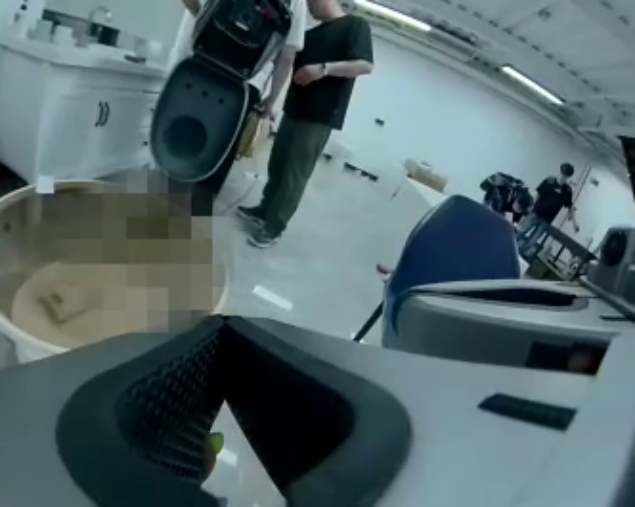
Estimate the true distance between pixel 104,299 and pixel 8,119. 37.2 in
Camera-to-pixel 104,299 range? 26.3 in
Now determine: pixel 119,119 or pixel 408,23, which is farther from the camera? pixel 408,23
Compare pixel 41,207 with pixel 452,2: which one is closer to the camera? pixel 41,207
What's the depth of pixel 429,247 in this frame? 40.4 in
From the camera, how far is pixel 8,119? 25.3 in
